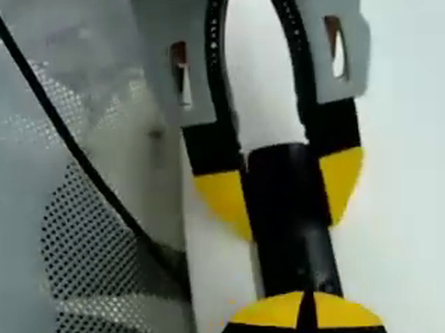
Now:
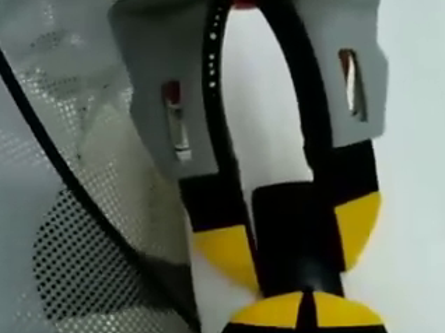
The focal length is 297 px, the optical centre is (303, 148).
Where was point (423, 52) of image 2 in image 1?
[420, 41]
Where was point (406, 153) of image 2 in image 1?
[400, 133]
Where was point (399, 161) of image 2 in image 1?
[393, 141]
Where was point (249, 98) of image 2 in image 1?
[252, 82]
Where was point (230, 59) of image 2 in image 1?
[234, 47]
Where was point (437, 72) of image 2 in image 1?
[433, 59]
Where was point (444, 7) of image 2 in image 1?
[442, 0]
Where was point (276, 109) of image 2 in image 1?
[277, 92]
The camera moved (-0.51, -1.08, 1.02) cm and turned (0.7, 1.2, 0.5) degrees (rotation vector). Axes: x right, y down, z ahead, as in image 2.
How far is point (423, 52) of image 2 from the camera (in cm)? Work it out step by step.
Match in image 1: (420, 41)
Lens distortion: too large to triangulate
Estimated depth ≈ 23.2 cm
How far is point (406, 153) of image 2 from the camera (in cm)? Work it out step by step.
Match in image 1: (400, 133)
Lens distortion: too large to triangulate
Estimated depth ≈ 17.8 cm
